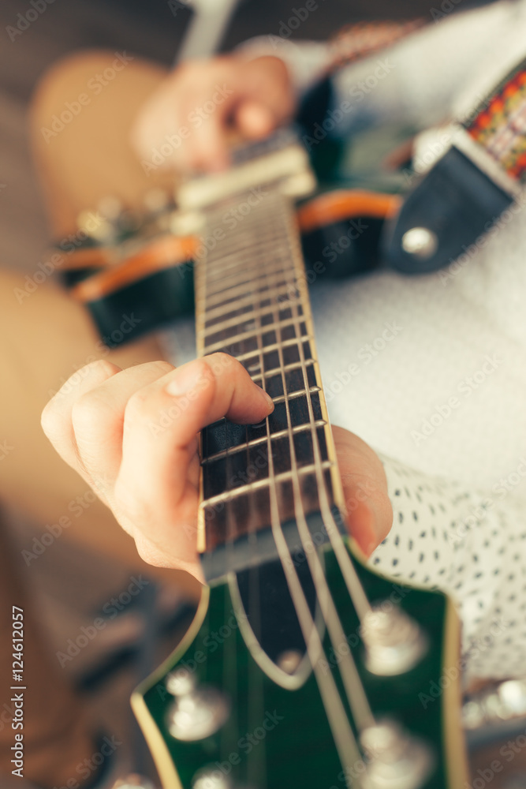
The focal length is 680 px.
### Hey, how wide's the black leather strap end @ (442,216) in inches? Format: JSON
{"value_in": 1.8}

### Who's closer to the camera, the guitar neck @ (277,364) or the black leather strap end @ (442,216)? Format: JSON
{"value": "guitar neck"}

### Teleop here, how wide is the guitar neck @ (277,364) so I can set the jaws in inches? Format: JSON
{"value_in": 1.8}

